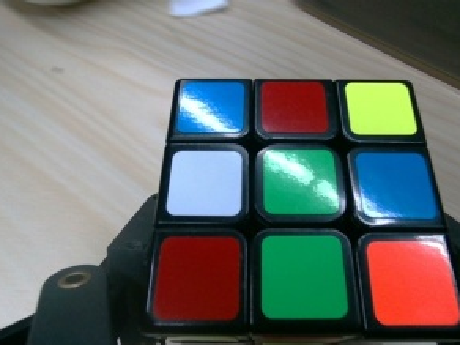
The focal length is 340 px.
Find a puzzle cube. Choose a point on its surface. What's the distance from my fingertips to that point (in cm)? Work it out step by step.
Where the fingertips would meet: pixel (280, 208), depth ~ 11.2 cm
Puzzle cube: pixel (303, 204), depth ~ 7.0 cm
Ahead = object depth - fingertip depth = 7.0 - 11.2 = -4.2 cm
Right of the fingertips ~ 0.1 cm
Down from the fingertips ~ -0.3 cm
Straight-line distance = sqrt(ahead**2 + right**2 + down**2) = sqrt((-4.2)**2 + 0.1**2 + (-0.3)**2) = 4.2 cm
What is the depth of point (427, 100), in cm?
17.2
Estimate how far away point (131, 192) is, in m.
0.152
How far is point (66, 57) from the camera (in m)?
0.196
